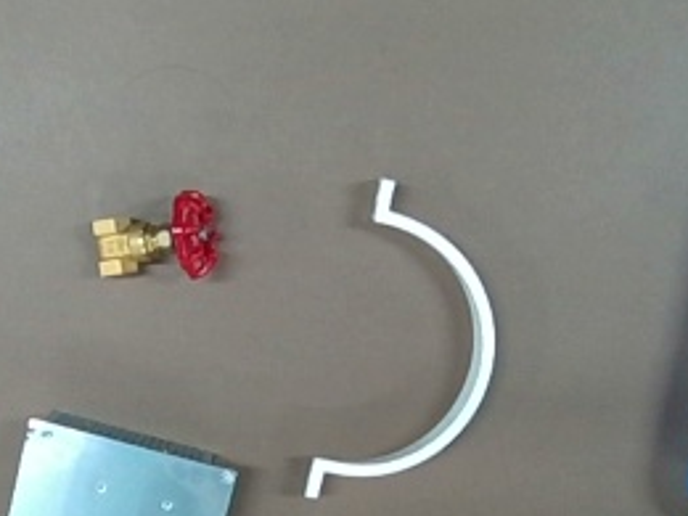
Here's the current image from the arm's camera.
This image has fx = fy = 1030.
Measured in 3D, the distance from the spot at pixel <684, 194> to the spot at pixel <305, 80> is 24 centimeters.
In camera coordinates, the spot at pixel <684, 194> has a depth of 66 centimeters.
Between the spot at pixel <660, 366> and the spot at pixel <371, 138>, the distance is 23 centimeters.
